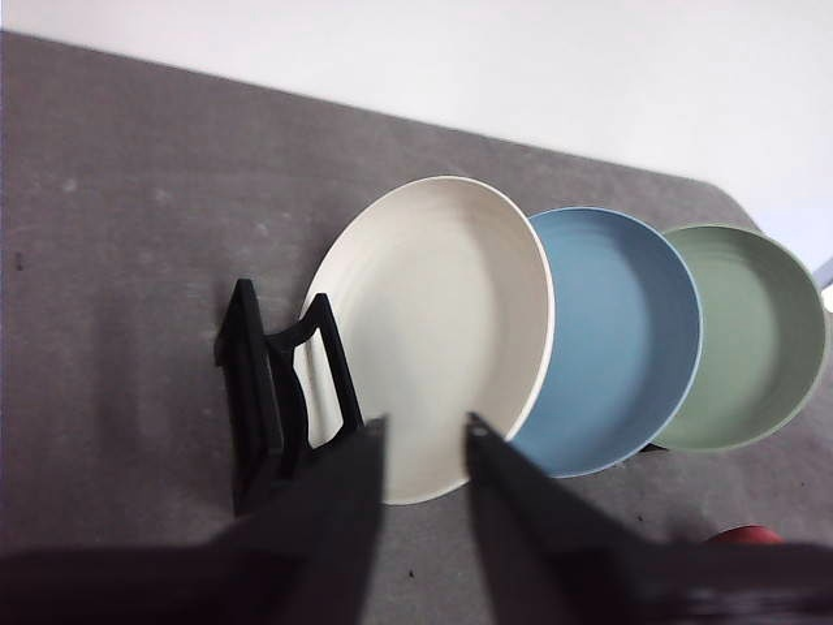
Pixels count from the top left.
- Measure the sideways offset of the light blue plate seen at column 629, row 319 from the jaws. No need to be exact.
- Right 6 in
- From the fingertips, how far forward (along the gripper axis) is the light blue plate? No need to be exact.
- 11 in
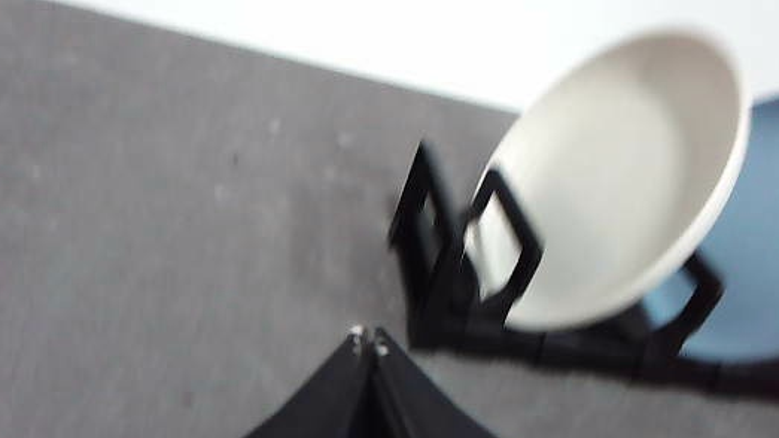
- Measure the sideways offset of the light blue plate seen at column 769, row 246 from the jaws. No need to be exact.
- Right 10 in
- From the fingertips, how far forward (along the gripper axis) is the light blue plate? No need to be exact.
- 11 in
